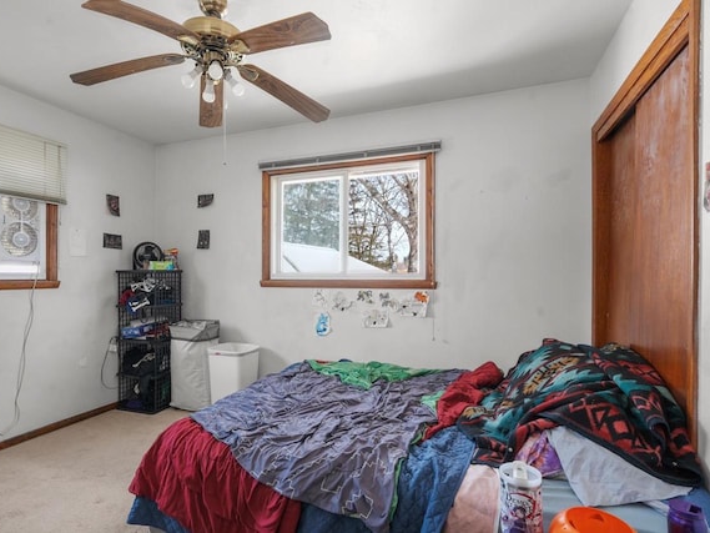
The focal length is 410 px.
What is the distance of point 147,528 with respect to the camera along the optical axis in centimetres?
190

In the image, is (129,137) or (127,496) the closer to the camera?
(127,496)

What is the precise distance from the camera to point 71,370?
319 centimetres

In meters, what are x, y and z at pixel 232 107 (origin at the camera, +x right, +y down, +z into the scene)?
(-0.94, -1.21, 3.10)

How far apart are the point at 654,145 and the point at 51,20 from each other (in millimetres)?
2860

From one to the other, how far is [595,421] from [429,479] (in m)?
0.58

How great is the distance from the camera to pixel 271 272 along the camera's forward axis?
3597 millimetres

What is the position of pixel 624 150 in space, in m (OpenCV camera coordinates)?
(1.43, -0.62, 2.23)

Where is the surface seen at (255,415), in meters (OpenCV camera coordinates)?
(-0.49, 0.72, 1.97)

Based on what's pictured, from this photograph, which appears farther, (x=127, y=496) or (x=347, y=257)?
(x=347, y=257)

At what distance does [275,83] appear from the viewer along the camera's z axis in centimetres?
188

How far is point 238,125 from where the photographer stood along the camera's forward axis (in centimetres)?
348

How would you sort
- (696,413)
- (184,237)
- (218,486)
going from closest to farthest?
1. (696,413)
2. (218,486)
3. (184,237)

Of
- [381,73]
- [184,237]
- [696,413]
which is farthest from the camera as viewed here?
[184,237]

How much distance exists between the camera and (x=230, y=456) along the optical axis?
1615mm

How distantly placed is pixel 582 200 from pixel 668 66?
1.18 metres

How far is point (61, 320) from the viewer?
10.2ft

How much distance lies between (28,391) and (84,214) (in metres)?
1.40

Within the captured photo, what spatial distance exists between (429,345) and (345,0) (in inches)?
88.0

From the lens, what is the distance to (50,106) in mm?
3010

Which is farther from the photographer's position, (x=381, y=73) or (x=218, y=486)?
(x=381, y=73)

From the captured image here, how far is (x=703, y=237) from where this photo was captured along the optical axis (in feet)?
4.19

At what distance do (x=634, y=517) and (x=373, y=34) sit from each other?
7.50 feet
